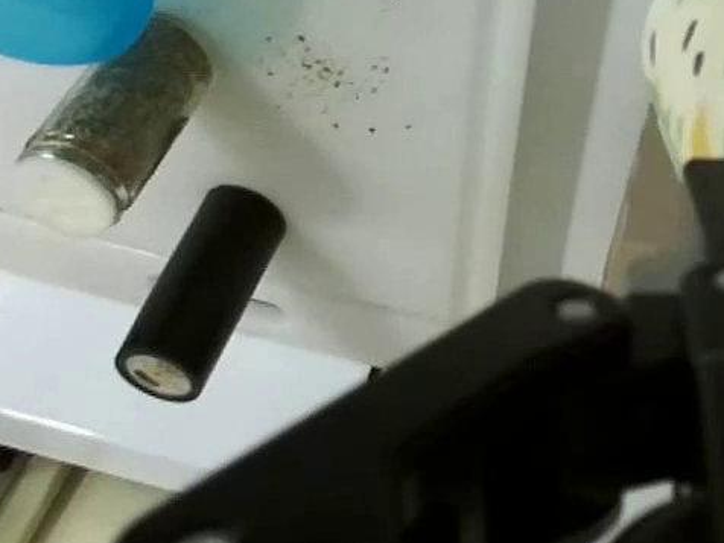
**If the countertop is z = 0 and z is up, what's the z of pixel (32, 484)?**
2.8 in

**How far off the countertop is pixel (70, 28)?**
1.3 in

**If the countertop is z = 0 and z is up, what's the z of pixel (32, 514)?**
3.4 in

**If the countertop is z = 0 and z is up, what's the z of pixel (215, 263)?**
1.7 in

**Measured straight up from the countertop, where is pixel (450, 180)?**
0.0 in

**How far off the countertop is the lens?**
13.0 in

